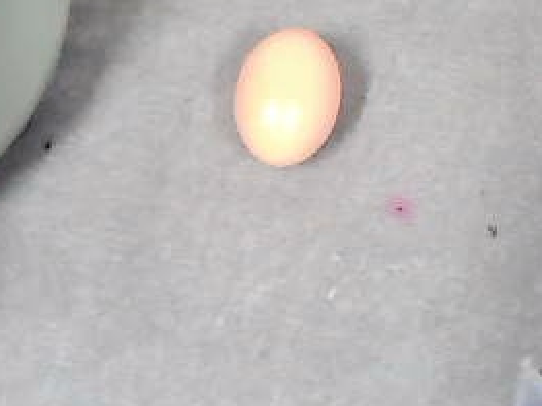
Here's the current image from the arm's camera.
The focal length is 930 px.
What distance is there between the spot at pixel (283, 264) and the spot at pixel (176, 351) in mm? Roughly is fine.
56 millimetres.

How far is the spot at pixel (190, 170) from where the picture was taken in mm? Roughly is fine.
400 millimetres.

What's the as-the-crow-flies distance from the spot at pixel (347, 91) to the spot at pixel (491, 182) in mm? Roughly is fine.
73 millimetres.

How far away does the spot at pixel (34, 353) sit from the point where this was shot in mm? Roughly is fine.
378 millimetres.

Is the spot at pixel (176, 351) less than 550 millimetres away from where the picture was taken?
Yes.

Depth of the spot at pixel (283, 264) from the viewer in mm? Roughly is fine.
378 millimetres.

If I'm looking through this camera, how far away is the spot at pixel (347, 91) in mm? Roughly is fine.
403 millimetres.

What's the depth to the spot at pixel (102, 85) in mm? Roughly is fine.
421 millimetres.

